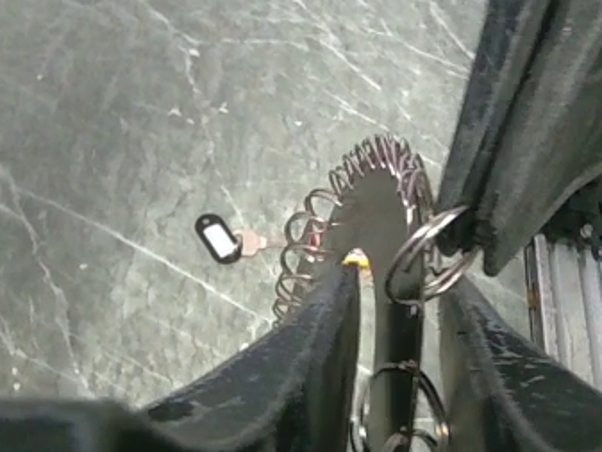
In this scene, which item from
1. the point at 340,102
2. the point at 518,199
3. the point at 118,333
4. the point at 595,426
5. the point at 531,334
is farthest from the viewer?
the point at 340,102

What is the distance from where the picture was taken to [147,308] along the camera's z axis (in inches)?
20.46

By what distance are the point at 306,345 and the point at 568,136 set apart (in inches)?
2.28

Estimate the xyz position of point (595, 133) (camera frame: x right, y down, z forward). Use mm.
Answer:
(60, -19, 136)

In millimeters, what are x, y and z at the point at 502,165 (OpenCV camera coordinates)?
(33, -10, 110)

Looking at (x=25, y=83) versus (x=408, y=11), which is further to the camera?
(x=408, y=11)

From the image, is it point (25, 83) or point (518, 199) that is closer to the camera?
point (518, 199)

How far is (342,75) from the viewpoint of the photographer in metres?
0.684

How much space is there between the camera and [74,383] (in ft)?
1.589

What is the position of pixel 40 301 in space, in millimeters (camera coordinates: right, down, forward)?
(-177, 51, 513)

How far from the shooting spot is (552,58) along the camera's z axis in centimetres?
10.7

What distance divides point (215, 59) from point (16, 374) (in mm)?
328

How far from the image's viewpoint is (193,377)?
49.7 centimetres

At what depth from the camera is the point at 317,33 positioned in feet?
2.342

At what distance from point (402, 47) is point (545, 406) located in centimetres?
67.5

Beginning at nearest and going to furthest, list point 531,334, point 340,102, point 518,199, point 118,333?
point 518,199
point 118,333
point 531,334
point 340,102

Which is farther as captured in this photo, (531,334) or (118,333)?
(531,334)

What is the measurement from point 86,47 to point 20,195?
0.168m

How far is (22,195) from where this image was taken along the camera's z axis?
0.557 metres

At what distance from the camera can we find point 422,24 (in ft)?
2.461

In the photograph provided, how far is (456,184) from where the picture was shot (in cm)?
11.5

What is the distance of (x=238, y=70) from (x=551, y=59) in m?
0.580

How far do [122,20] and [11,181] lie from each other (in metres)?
0.203
